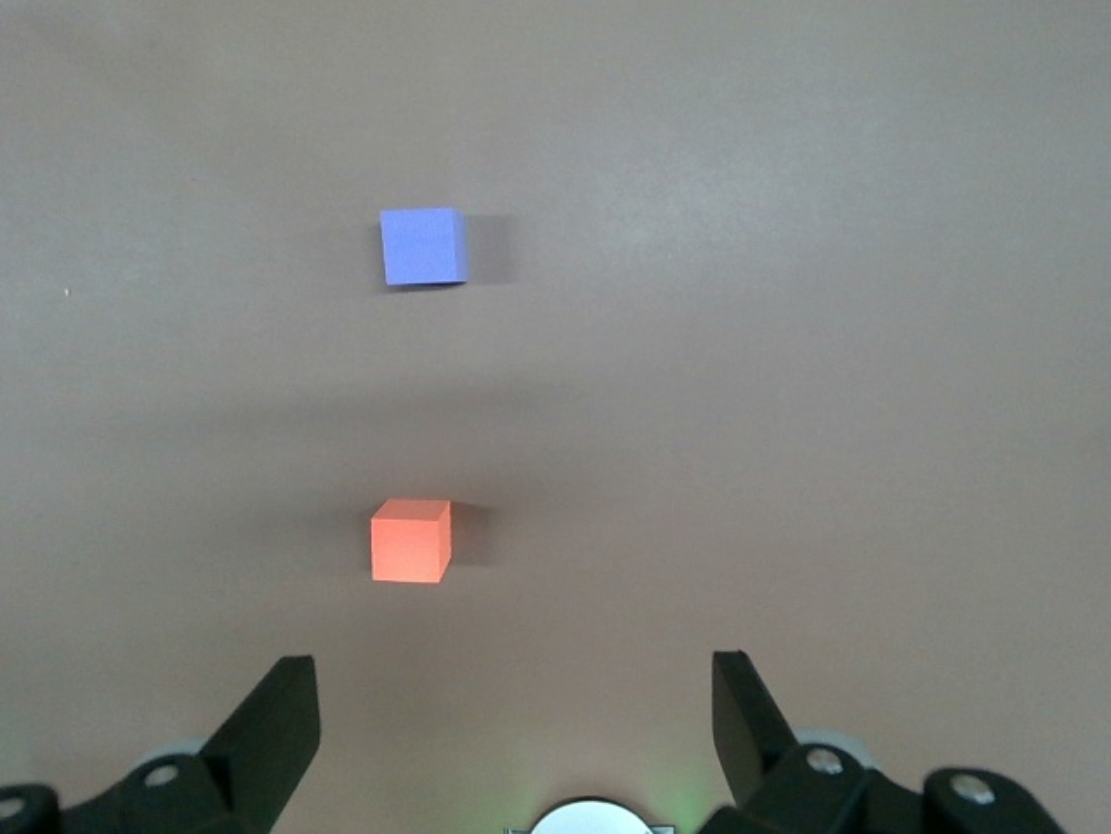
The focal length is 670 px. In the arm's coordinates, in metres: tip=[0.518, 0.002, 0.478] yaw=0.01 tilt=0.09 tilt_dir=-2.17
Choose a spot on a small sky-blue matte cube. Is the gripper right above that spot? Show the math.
Small sky-blue matte cube: pixel (422, 238)
Spot straight below the gripper: (568, 388)
Gap right in the picture ≈ -0.116 m
Gap up in the picture ≈ 0.133 m
Picture right, in the arm's axes = (cos(yaw), sin(yaw)) = (cos(0.01), sin(0.01)) = (1.000, 0.010)
Picture up, in the arm's axes = (-sin(yaw), cos(yaw)) = (-0.010, 1.000)
Move = gap right × picture right + gap up × picture up = -0.116 × (1.000, 0.010) + 0.133 × (-0.010, 1.000) = (-0.117, 0.132) m
Target = tip + move = (0.518, 0.002) + (-0.117, 0.132) = (0.401, 0.134) m
Length of the move = √((-0.117)² + 0.132²) = 0.176 m
Lined up (within 0.02 m)? 0.176 ≥ 0.02, so no
